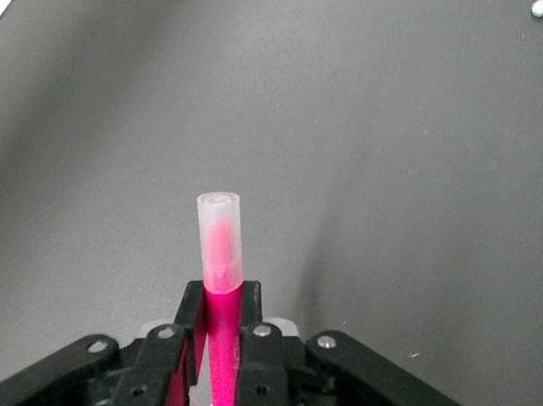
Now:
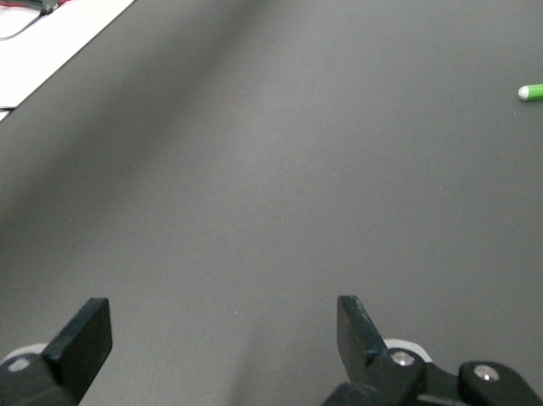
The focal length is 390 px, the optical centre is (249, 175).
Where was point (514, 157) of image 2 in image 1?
[511, 92]
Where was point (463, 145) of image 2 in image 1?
[457, 79]
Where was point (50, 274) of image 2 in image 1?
[36, 237]
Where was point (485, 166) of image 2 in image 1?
[477, 104]
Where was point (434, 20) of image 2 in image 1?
out of view
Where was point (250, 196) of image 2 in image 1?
[227, 148]
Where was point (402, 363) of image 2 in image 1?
on the gripper
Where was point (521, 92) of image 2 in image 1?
[535, 7]
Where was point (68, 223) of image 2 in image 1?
[46, 184]
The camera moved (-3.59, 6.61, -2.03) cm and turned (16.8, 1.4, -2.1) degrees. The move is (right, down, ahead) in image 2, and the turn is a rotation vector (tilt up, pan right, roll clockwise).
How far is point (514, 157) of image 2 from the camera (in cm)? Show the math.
In image 1: (511, 92)
Lens distortion: small
With the camera's turn undone = (511, 92) rotated by (-16.8, -1.4, 2.1) degrees = (494, 217)
Shift in y = 217 - 157 = 60 px
Pixels from centre = 217 - 175 = 42 px
Depth = (focal length * move down - pixels from centre * move ahead) / shift = (390 * 6.61 - 42 * (-2.03)) / 60 = (2577.9 - (-85.26)) / 60 = 2663.16 / 60 = 44.4 cm
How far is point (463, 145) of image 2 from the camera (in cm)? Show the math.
In image 1: (457, 79)
Lens distortion: small
With the camera's turn undone = (457, 79) rotated by (-16.8, -1.4, 2.1) degrees = (441, 203)
Shift in y = 203 - 145 = 58 px
Pixels from centre = 203 - 175 = 28 px
Depth = (focal length * move down - pixels from centre * move ahead) / shift = (390 * 6.61 - 28 * (-2.03)) / 58 = (2577.9 - (-56.84)) / 58 = 2634.74 / 58 = 45.4 cm
